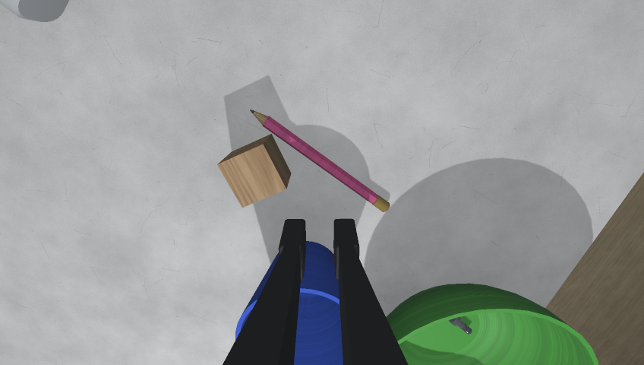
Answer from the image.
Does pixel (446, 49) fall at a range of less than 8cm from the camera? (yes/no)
No.
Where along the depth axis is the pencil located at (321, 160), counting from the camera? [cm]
22.5
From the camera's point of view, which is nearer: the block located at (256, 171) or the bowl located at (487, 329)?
block
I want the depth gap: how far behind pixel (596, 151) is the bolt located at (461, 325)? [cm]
4.5
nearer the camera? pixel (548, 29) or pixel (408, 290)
pixel (548, 29)
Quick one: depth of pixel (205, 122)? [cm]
22.3
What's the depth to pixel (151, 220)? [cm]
25.2
